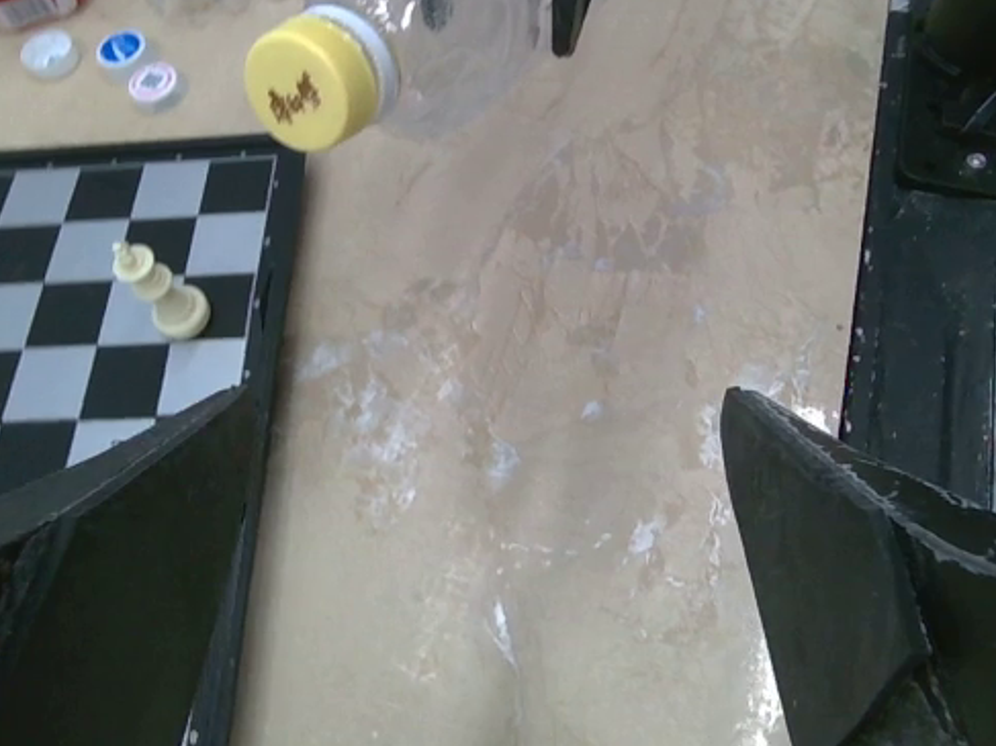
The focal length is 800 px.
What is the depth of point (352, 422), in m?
0.365
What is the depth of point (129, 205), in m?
0.407
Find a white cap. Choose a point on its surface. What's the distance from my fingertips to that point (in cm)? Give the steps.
Where the fingertips would meet: at (486, 410), depth ≈ 14.8 cm
White cap: at (52, 56), depth ≈ 48.1 cm
Ahead = object depth - fingertip depth = 48.1 - 14.8 = 33.3 cm
Right of the fingertips ≈ -28.3 cm
Down from the fingertips ≈ -16.0 cm
Straight-line distance = √(ahead² + right² + down²) = √(33.3² + (-28.3)² + (-16.0)²) = 46.5 cm
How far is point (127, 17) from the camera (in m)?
0.508
